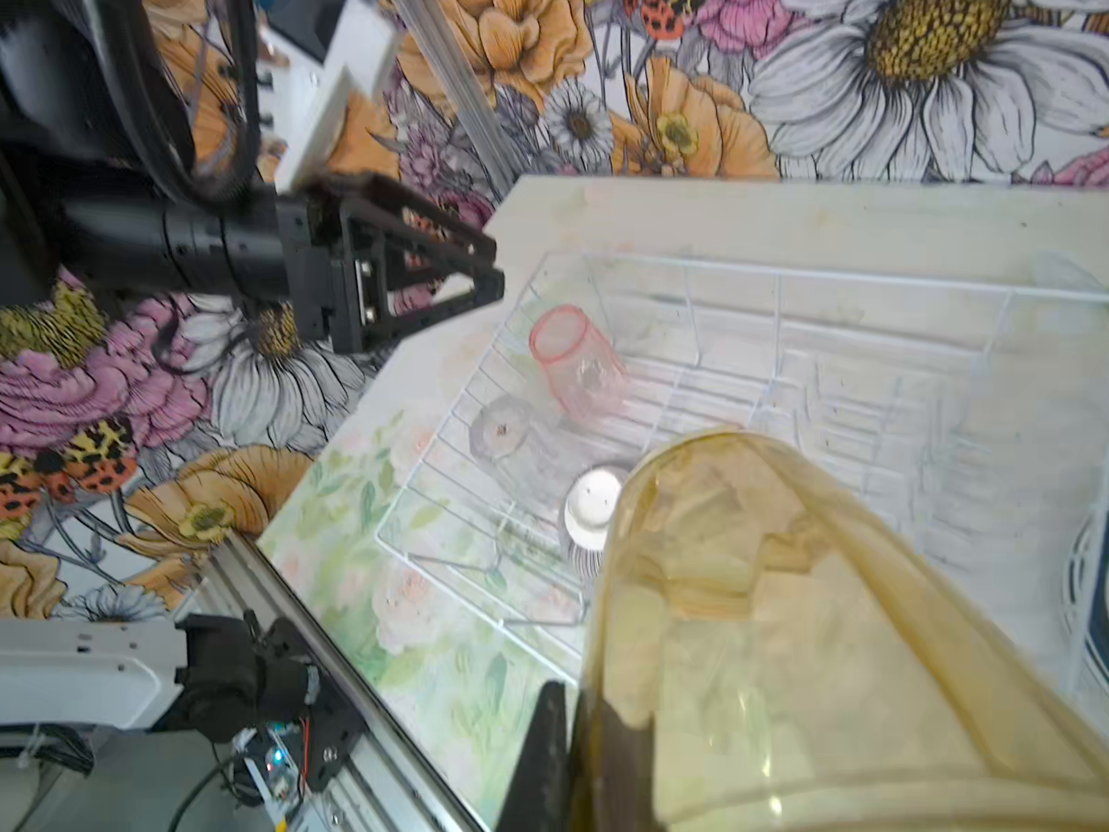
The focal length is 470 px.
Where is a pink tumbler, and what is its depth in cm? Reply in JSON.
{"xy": [567, 344], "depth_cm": 43.4}
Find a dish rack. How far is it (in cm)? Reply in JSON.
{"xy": [946, 391], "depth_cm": 38.9}
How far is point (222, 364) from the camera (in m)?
0.629
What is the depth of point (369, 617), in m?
0.523
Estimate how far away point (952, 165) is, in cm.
48.4
